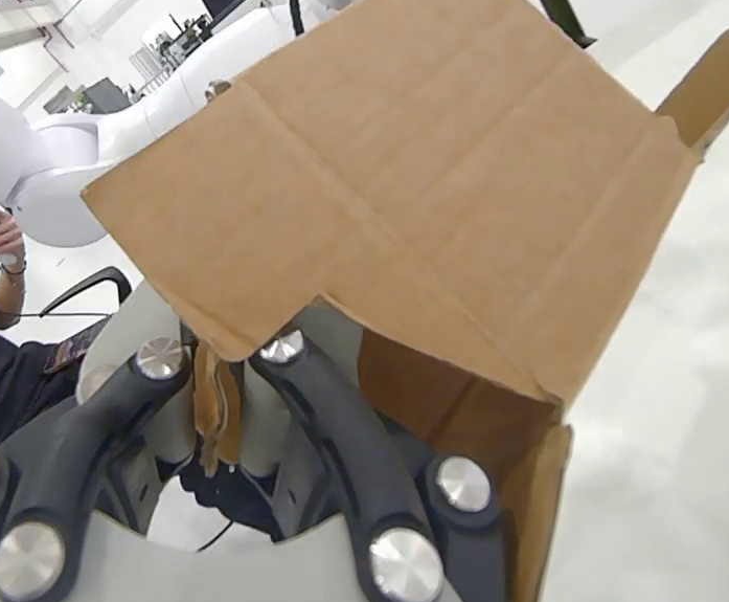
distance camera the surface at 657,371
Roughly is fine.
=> The surface at 657,371 sits about 32 cm away.
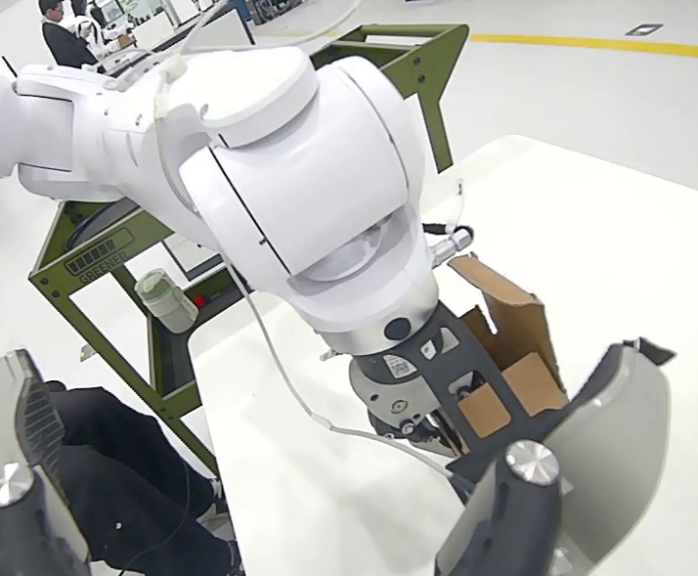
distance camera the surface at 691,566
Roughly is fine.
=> The surface at 691,566 sits about 31 cm away.
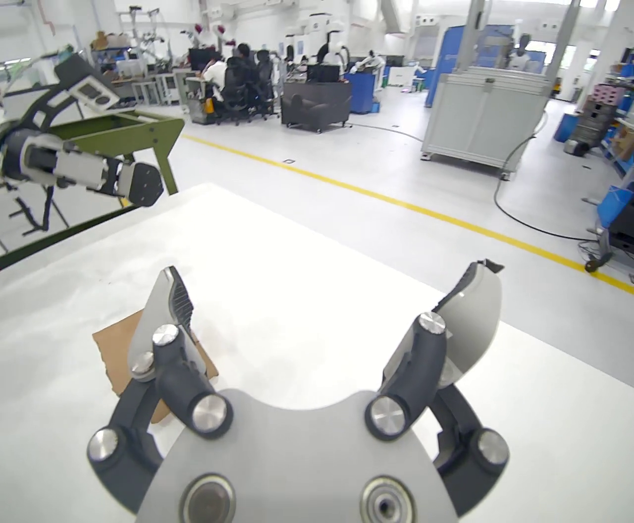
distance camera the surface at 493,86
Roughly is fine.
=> The surface at 493,86 sits about 217 cm away.
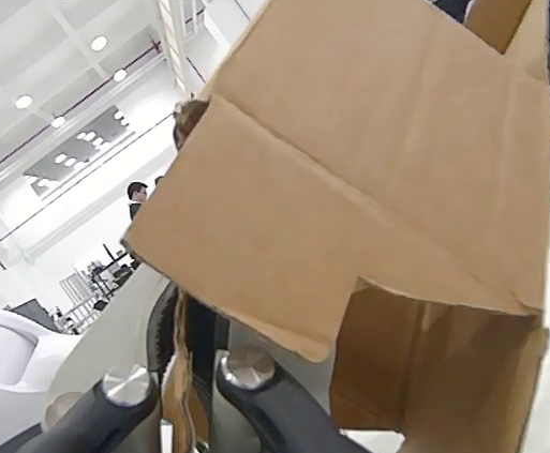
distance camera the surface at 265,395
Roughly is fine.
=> The surface at 265,395 sits about 8 cm away.
